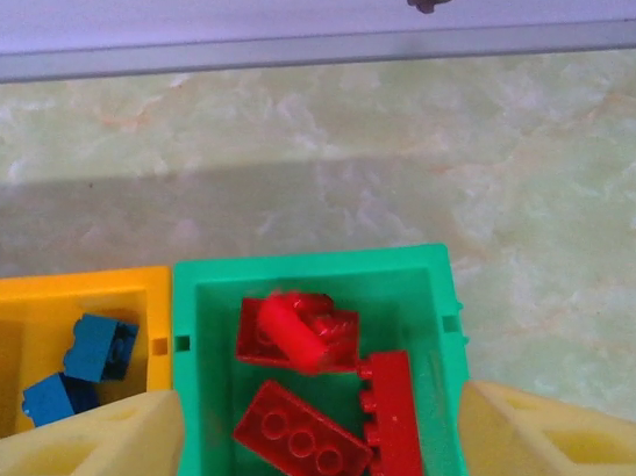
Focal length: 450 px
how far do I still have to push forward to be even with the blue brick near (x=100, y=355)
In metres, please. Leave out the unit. 0.112
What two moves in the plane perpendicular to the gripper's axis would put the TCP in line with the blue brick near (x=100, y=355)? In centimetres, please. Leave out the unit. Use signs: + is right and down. (-10.9, 8.2)
